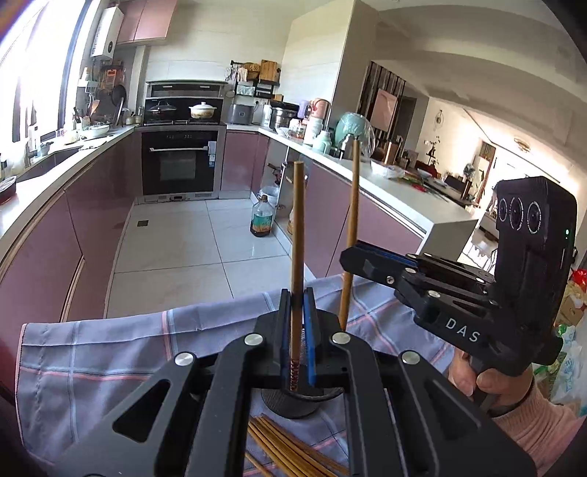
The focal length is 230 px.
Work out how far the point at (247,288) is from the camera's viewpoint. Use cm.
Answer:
137.3
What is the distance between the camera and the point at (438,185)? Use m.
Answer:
2.077
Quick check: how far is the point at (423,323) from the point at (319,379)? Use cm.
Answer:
7.5
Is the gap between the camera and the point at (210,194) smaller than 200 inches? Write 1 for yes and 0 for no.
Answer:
1
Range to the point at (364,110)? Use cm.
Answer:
304.4
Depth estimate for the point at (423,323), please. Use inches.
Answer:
4.2
